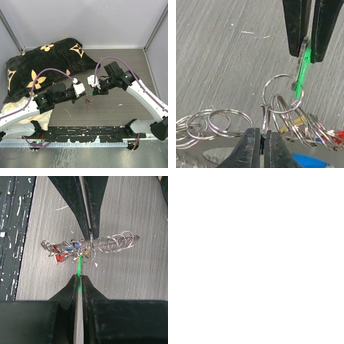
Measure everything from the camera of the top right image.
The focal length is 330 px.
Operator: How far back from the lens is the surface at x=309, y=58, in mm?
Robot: I'd say 152 millimetres.
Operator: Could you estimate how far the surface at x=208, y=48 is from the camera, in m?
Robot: It's 0.430 metres away.
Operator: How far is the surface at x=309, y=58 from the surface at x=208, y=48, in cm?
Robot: Estimated: 29.4 centimetres.
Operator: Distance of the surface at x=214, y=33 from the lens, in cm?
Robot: It's 43.7 centimetres away.
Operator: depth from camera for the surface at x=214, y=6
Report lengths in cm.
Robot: I'd say 45.5 centimetres.
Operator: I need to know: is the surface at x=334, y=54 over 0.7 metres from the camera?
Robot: Nope.
